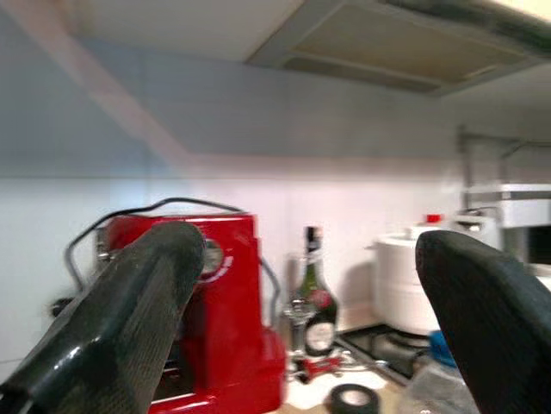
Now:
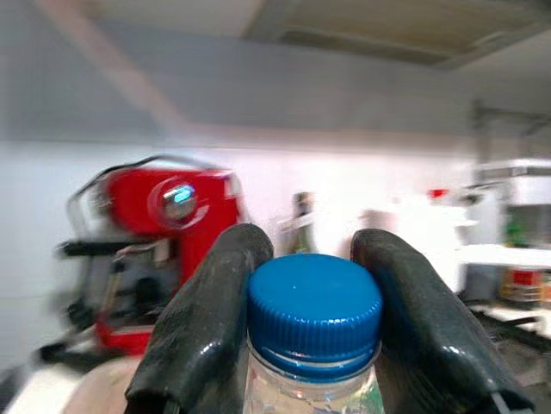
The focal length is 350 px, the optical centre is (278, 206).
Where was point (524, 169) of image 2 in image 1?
[510, 195]
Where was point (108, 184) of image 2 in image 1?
[118, 236]
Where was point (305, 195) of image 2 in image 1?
[315, 229]
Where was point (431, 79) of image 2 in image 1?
[422, 106]
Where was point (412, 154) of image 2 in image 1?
[407, 181]
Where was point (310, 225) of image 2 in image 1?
[320, 260]
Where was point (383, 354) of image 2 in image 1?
on the gripper
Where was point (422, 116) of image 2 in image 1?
[415, 143]
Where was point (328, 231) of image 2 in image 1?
[331, 263]
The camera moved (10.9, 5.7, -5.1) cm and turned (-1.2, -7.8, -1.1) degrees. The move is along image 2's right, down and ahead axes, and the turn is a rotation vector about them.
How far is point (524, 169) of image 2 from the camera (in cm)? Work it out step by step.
Match in image 1: (510, 195)
Lens distortion: small
With the camera's turn undone = (510, 195) rotated by (1.2, 7.8, 1.1) degrees = (586, 191)
Disparity in x = 586 - 524 = 62 px
Pixels from centre = 586 - 278 = 308 px
Depth = (focal length * move right - pixels from centre * move ahead) / disparity = (350 * 10.9 - 308 * (-5.1)) / 62 = (3815 - (-1570.8)) / 62 = 5385.8 / 62 = 86.9 cm
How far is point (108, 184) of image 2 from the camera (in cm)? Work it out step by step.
Match in image 1: (118, 236)
Lens distortion: small
With the camera's turn undone = (118, 236) rotated by (1.2, 7.8, 1.1) degrees = (172, 225)
Disparity in x = 172 - 108 = 64 px
Pixels from centre = 172 - 278 = -106 px
Depth = (focal length * move right - pixels from centre * move ahead) / disparity = (350 * 10.9 - (-106) * (-5.1)) / 64 = (3815 - 540.6) / 64 = 3274.4 / 64 = 51.2 cm
